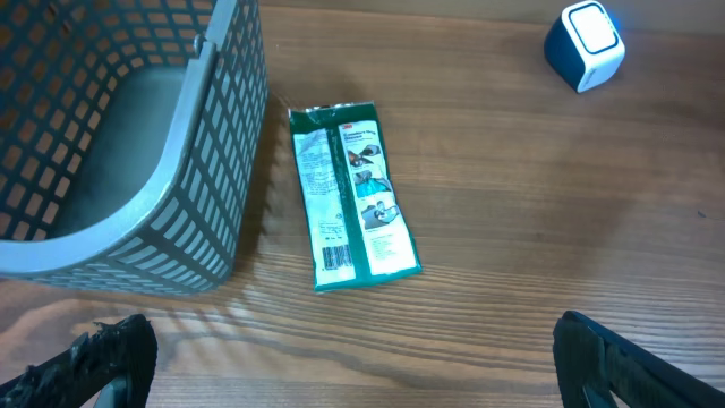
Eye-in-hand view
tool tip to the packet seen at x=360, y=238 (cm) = 38.8
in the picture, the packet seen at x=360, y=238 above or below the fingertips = above
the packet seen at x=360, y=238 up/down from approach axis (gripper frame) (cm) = 18.0 down
